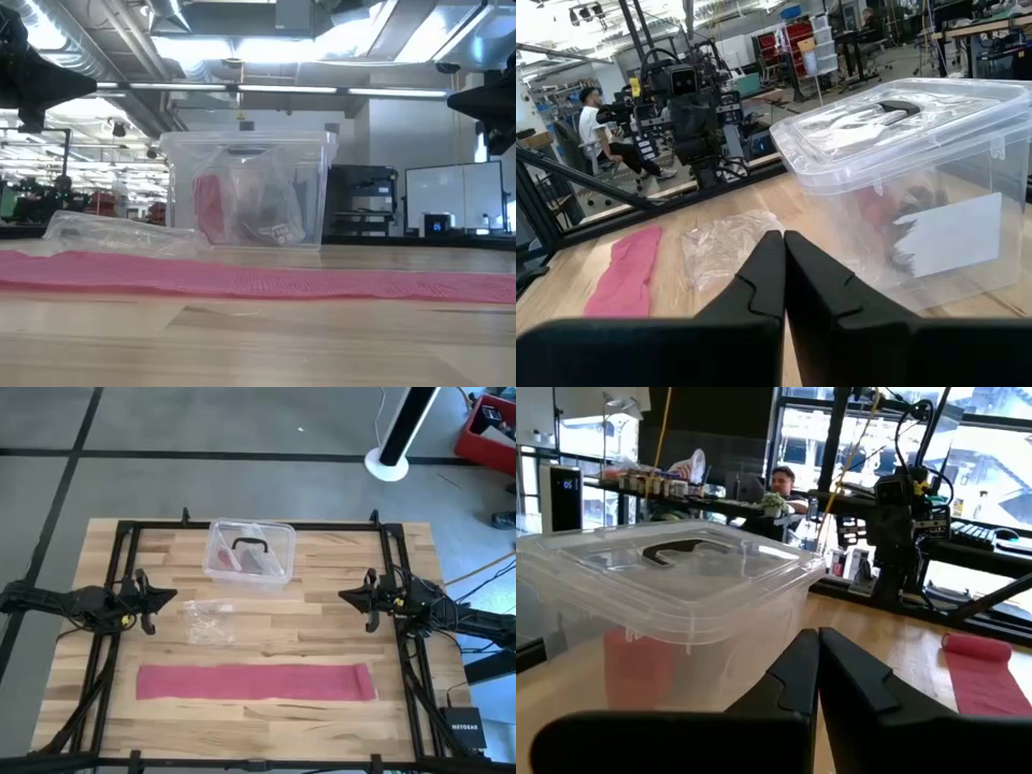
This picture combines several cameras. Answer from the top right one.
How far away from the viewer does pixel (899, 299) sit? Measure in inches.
Approximately 12.4 in.

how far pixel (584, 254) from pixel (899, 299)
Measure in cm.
59.0 cm

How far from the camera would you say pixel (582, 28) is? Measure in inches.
I'd estimate 161.6 in.

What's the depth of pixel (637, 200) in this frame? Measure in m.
Around 0.729 m.

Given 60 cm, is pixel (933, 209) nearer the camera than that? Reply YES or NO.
YES

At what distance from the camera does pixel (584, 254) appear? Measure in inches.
I'd estimate 26.0 in.

